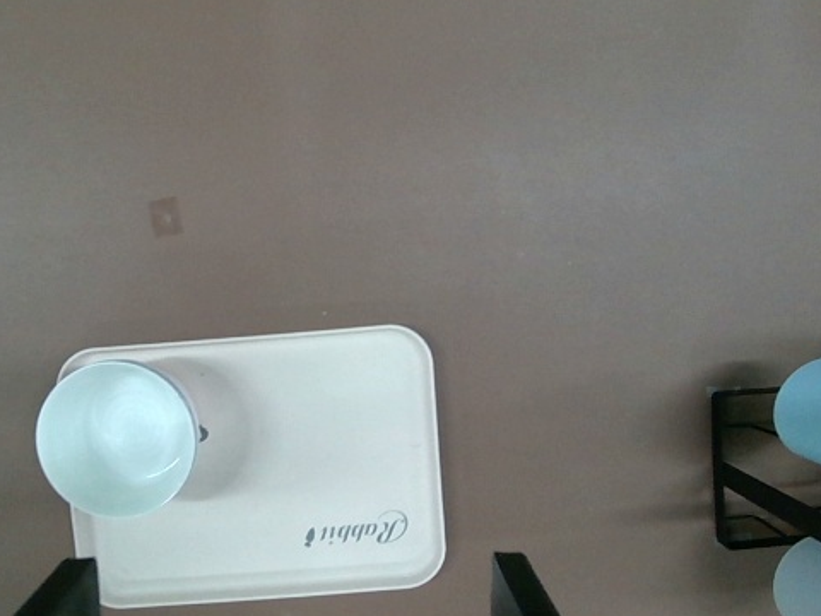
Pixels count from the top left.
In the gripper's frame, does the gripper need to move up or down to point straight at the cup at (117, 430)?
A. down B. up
A
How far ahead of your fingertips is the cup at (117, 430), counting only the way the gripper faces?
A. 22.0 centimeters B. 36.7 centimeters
B
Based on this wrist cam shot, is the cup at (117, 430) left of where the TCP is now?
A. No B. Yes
B
